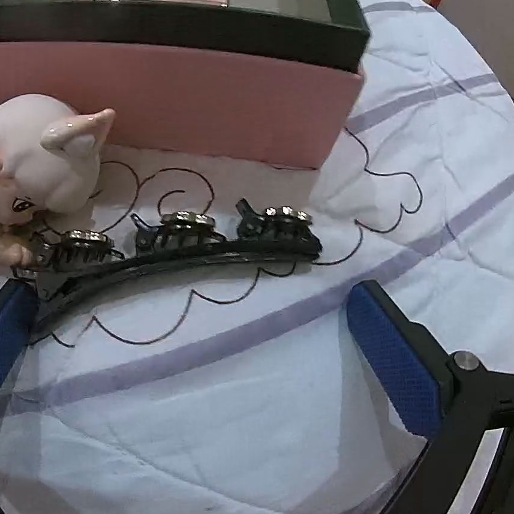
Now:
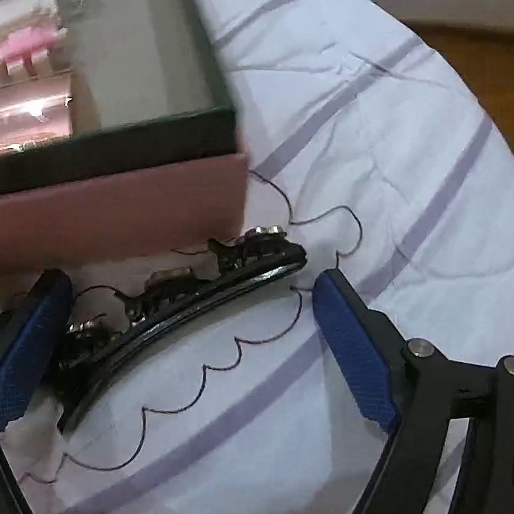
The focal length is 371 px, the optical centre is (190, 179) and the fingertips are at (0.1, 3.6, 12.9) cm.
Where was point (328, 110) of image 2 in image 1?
[411, 99]
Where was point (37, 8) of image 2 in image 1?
out of view
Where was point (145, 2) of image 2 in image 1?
out of view
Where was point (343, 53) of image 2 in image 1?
[432, 63]
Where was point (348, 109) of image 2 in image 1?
[427, 105]
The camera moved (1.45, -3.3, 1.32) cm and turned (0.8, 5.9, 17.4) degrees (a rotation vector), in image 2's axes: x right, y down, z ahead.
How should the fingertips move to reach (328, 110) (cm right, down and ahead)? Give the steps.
Match in image 1: (411, 99)
Lens distortion: too large to triangulate
Depth ~ 14.5 cm
Right of the camera ~ 5.8 cm
Down from the camera ~ -2.9 cm
From the fingertips = (right, down, depth) - fingertips = (5.8, -2.9, 14.5) - (0.1, 3.6, 12.9) = (5.7, -6.5, 1.6) cm
Is that point where the fingertips would close? no
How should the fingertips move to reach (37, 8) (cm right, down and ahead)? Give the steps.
Match in image 1: out of view, so can't triangulate
Depth ~ 15.6 cm
Right of the camera ~ -7.5 cm
Down from the camera ~ -8.4 cm
From the fingertips = (right, down, depth) - fingertips = (-7.5, -8.4, 15.6) - (0.1, 3.6, 12.9) = (-7.6, -12.0, 2.7) cm
Is that point where the fingertips would close? no
